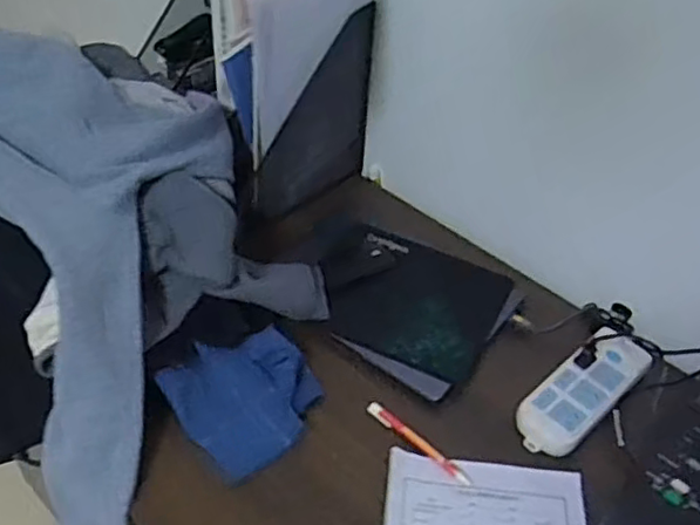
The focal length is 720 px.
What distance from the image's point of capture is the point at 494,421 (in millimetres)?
825

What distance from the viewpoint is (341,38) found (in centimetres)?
94.2

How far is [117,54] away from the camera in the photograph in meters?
1.006

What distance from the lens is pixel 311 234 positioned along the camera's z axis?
1.010 m

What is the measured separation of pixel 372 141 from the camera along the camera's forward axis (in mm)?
1149

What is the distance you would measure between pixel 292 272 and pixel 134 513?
33.1 cm

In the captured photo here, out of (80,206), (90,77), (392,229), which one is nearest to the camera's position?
(80,206)

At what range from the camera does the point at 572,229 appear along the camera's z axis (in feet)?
3.260

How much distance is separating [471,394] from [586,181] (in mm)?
328

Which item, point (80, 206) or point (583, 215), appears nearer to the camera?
point (80, 206)

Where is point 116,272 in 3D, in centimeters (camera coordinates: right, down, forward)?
(-25.0, 1.1, 77.4)

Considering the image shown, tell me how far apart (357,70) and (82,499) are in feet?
2.123

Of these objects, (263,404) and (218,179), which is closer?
(263,404)

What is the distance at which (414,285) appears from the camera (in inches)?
36.38

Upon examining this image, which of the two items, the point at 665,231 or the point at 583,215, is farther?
the point at 583,215

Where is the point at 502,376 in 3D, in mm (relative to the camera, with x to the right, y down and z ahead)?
(184, 138, 870)

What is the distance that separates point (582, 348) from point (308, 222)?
0.416 m

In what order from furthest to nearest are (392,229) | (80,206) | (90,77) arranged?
(392,229) → (90,77) → (80,206)

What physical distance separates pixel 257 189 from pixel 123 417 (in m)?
0.395

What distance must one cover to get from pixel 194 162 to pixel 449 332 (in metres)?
0.380

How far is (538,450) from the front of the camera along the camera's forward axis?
0.796m

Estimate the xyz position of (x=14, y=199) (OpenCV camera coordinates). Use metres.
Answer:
(-0.368, -0.069, 0.795)

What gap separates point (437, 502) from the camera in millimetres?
747
